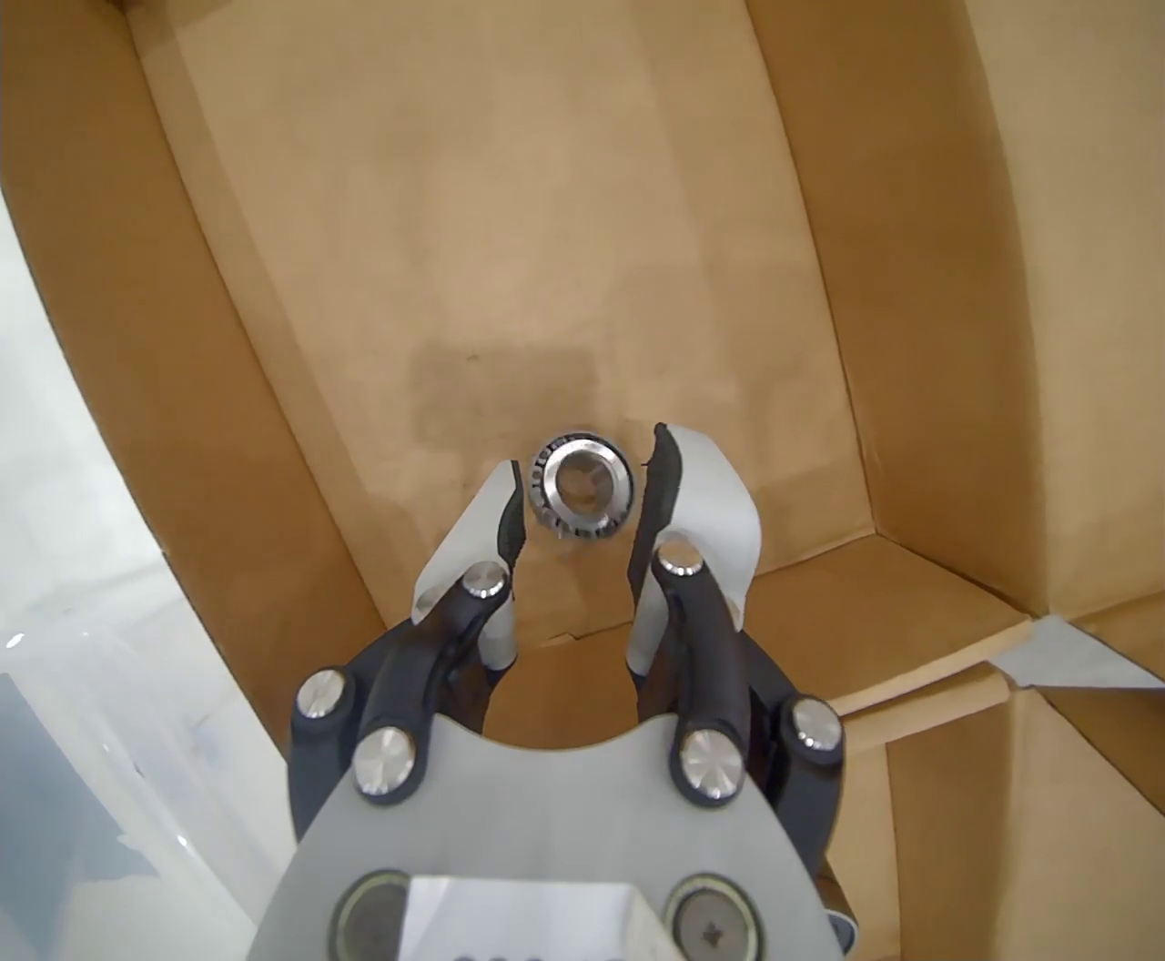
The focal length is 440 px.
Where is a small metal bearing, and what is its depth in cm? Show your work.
Pixel: (547, 488)
Endpoints: (582, 432), (582, 539)
Size in pixels = 539 - 432 = 107 px
Physical size ≈ 3.7 cm
Distance from the camera = focal length * physical size / size in pixels = 440 * 3.7 / 107 = 15.2 cm
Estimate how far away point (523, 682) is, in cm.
16.0
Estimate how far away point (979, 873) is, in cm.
13.2
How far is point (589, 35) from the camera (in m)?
0.127
